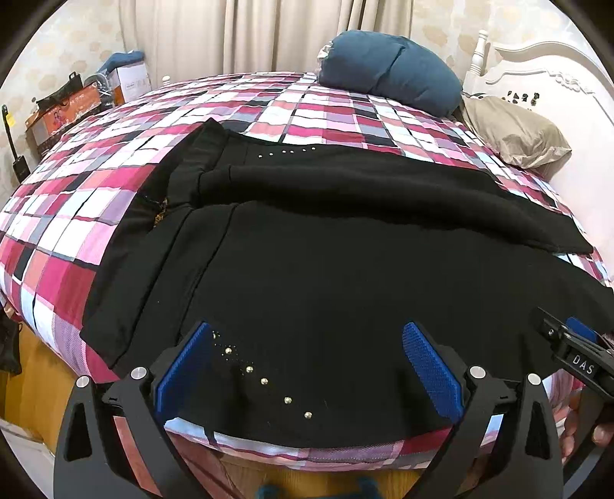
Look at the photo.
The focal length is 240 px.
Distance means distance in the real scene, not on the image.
[request] Distance, the point at column 235, row 366 to the point at column 208, row 93?
[reply] 80.4 centimeters
[request] Distance, the point at column 389, row 296 to the point at column 359, row 220?
[reply] 7.9 centimeters
[request] Distance, the point at column 315, row 178 to the point at column 395, row 151?
[reply] 23.0 centimeters
[request] I'd like the distance from the camera to the point at column 208, row 93.
[reply] 57.9 centimeters
[request] Depth estimate for the point at column 359, row 220, please.
[reply] 21.0 centimeters
[request] Please tell me the depth of the point at column 315, row 178 as seen from the camera.
[reply] 20.3 centimeters
